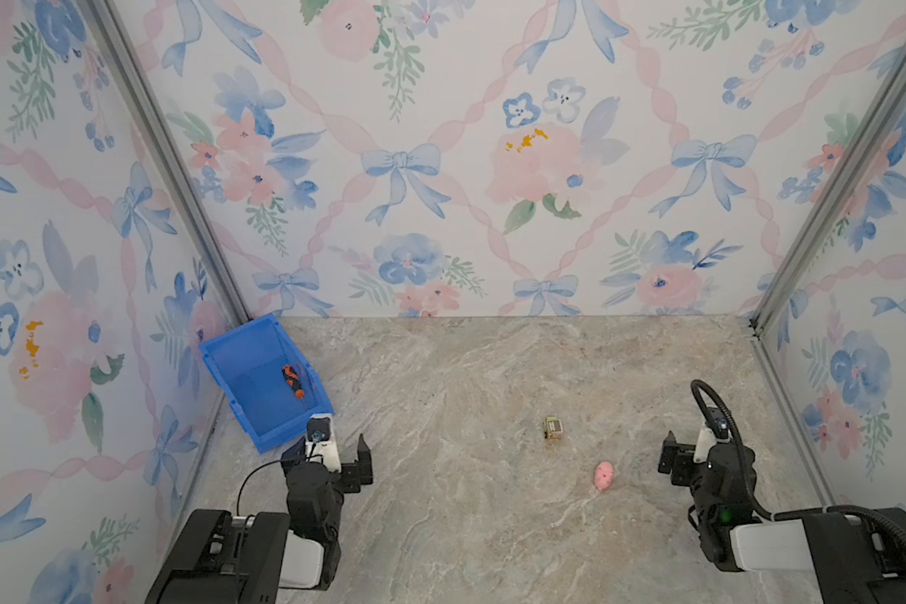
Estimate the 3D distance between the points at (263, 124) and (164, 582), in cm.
76.0
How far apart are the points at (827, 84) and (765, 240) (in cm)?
30.4
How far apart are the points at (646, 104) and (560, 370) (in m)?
0.509
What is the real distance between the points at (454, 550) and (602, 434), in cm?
36.3
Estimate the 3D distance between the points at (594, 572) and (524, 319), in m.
0.577
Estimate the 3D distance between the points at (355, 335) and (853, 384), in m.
0.980
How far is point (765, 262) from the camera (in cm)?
113.0
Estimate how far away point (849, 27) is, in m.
0.800
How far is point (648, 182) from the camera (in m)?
1.005
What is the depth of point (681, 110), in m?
0.901
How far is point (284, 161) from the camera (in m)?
0.968
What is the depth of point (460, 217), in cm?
106.3
